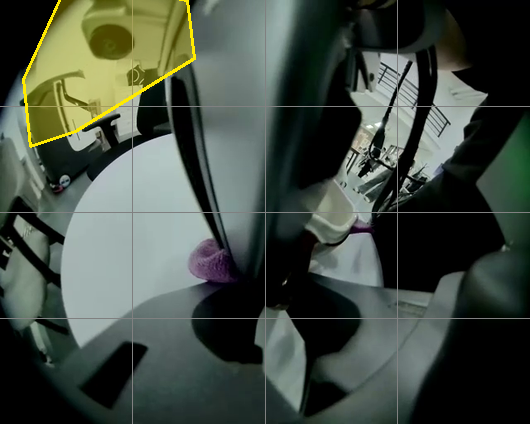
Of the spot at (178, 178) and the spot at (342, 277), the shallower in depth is the spot at (342, 277).
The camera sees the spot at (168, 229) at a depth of 11.2 centimeters.
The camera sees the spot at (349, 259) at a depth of 16.3 centimeters.
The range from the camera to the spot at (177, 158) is 18.6 centimeters.
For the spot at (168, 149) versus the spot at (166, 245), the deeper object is the spot at (168, 149).
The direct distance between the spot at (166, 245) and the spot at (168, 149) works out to 20.3 centimeters.
